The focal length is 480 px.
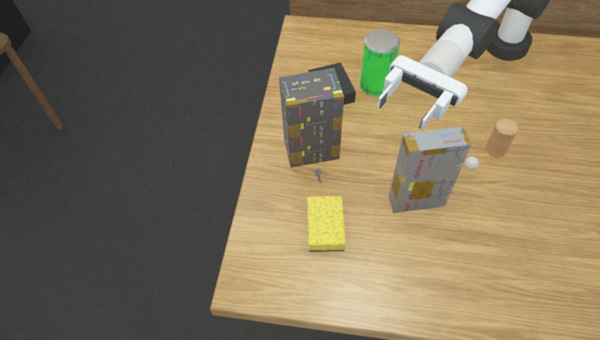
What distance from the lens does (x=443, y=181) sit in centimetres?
76.2

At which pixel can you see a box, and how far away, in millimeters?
[312, 116], 781 millimeters

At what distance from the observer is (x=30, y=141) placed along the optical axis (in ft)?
6.527

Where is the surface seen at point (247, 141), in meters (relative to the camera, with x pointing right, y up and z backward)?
(-0.211, 0.116, -1.960)

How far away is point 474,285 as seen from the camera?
749 millimetres

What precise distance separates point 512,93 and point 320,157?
425 mm

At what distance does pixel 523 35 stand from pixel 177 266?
4.118 ft

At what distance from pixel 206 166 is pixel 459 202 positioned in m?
1.240

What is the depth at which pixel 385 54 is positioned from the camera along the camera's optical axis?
887mm

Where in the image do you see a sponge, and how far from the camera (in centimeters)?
(325, 224), 78.5 centimeters

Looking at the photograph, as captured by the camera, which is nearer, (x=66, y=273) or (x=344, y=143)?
(x=344, y=143)

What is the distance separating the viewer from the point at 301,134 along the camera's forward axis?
0.813 meters

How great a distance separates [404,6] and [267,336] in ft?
3.413

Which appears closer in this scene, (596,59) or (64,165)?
(596,59)

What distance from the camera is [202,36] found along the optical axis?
7.673 feet

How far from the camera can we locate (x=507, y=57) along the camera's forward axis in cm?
102.0

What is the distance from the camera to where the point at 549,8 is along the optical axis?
1156mm

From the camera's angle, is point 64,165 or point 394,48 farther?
point 64,165

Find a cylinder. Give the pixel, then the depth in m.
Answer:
[501, 137], 0.844 m

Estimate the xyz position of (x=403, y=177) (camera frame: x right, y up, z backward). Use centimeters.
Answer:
(15.8, -1.1, -73.6)
